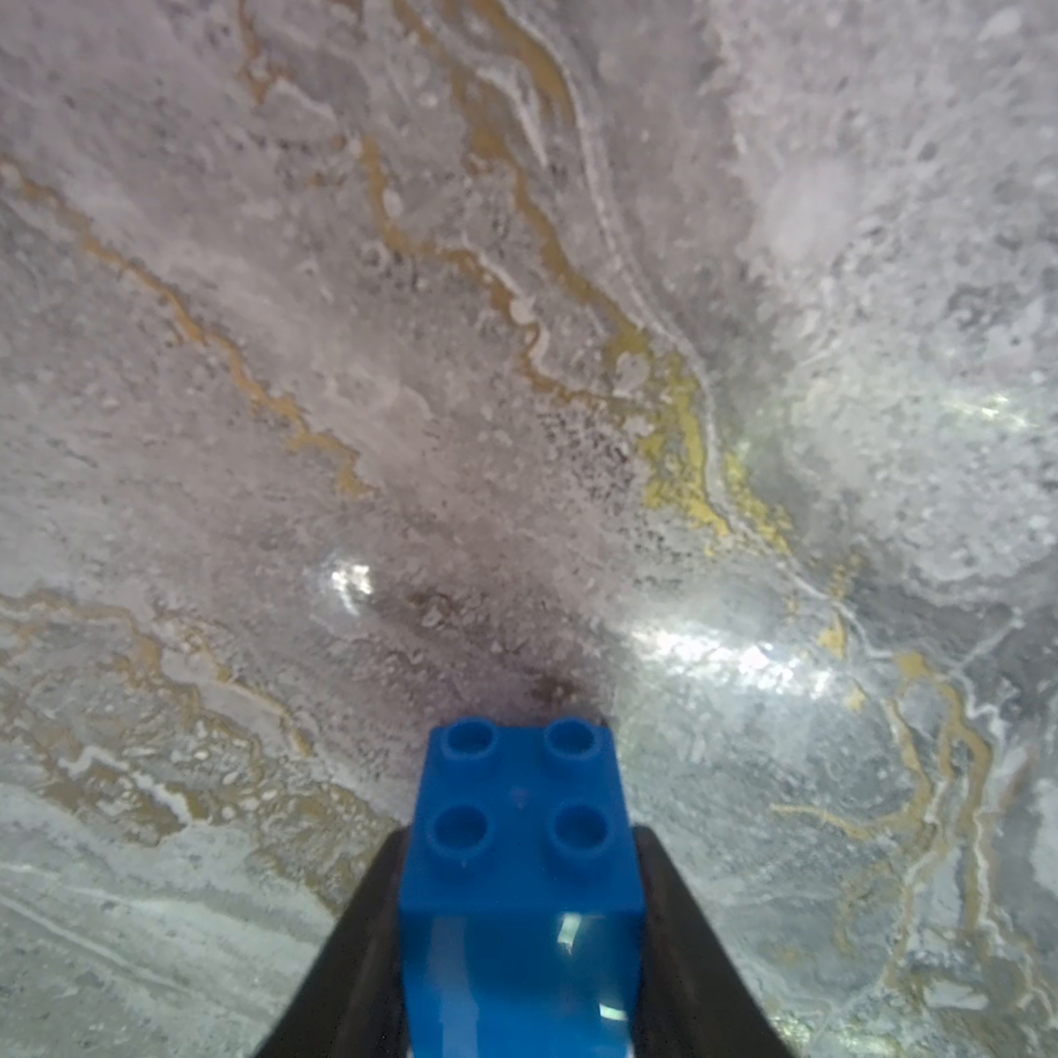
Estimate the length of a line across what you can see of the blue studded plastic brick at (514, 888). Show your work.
Actual size ~ 3.1 cm
Edges: (400, 888), (641, 888)
Size in the image = 641 - 400 = 241 px
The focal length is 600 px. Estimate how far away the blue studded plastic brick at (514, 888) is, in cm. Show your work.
Distance from the camera = focal length * actual size / size in the image = 600 * 3.1 / 241 = 7.7 cm
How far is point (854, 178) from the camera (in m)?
0.074
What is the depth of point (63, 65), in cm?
6.9
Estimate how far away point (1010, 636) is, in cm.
9.9
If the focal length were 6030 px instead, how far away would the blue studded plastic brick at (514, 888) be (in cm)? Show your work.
Distance from the camera = focal length * actual size / size in the image = 6030 * 3.1 / 241 = 77.6 cm
